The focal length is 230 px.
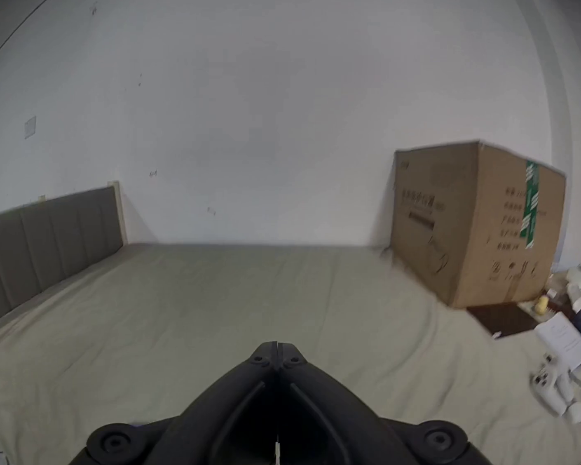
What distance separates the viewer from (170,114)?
1021mm

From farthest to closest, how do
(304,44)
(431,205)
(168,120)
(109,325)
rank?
(168,120), (304,44), (431,205), (109,325)

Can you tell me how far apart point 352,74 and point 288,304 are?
1.073m

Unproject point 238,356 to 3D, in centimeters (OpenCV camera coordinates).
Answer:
(-10.4, 25.5, 42.9)

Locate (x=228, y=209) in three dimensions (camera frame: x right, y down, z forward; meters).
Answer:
(-0.311, -0.120, 1.152)

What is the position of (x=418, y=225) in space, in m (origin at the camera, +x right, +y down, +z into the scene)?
(0.514, -0.035, 0.858)

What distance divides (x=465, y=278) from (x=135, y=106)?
1.665 m

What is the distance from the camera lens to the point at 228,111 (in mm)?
1024

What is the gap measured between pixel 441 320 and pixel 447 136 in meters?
0.990

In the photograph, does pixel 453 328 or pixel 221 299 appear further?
pixel 221 299

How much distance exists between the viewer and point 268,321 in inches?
21.92

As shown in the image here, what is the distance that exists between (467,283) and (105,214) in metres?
1.590

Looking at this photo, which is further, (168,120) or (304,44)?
(168,120)

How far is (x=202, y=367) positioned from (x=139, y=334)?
8.10 inches

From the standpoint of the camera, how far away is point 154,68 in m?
0.944

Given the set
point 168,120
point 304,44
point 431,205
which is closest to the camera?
point 431,205

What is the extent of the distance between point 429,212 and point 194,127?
44.15 inches

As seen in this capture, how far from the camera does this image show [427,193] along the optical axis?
0.779 m

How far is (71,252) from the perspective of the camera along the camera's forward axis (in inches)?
29.01

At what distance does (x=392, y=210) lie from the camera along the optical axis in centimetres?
113.7

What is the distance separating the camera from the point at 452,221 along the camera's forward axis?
0.620m

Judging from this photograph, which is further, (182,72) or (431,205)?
(182,72)

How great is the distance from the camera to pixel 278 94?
3.288 feet
